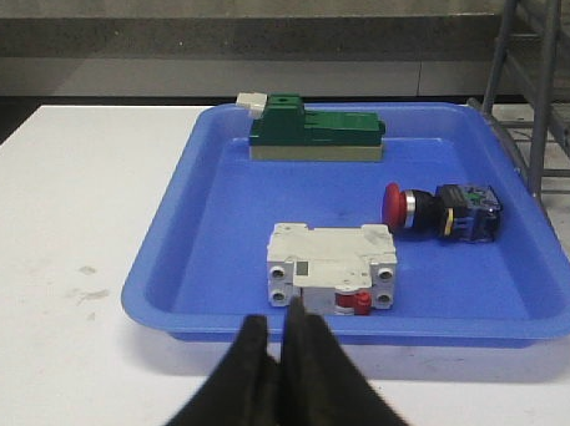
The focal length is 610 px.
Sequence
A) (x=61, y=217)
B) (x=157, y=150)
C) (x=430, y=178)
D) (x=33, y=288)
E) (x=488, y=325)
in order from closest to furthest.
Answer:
(x=488, y=325) → (x=33, y=288) → (x=61, y=217) → (x=430, y=178) → (x=157, y=150)

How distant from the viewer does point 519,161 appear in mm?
501

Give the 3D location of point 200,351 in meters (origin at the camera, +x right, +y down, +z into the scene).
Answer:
(-0.049, 0.080, 0.351)

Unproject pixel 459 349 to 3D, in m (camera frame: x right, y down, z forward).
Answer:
(0.099, 0.077, 0.347)

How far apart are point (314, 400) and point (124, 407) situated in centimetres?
25.9

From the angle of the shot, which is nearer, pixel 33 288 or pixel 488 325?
pixel 488 325

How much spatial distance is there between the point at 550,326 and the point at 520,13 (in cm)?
32.0

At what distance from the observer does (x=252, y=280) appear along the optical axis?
0.404m

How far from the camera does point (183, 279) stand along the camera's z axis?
0.406m

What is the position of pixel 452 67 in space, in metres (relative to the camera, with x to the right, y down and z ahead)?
(0.180, -0.156, 0.662)

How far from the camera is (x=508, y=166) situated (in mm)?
478

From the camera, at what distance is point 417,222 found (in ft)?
1.407

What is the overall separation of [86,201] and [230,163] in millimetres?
129

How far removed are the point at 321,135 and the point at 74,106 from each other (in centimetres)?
31.2

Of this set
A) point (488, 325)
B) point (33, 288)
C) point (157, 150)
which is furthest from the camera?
point (157, 150)

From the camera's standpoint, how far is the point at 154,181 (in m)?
0.534

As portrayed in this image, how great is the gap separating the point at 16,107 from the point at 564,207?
58.3 cm

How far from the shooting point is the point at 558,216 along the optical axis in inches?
18.55

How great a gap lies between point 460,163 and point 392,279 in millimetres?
216

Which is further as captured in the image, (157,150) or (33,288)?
(157,150)

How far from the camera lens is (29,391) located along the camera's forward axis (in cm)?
32.8

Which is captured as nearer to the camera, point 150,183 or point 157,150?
point 150,183

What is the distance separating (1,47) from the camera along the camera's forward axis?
0.667 meters
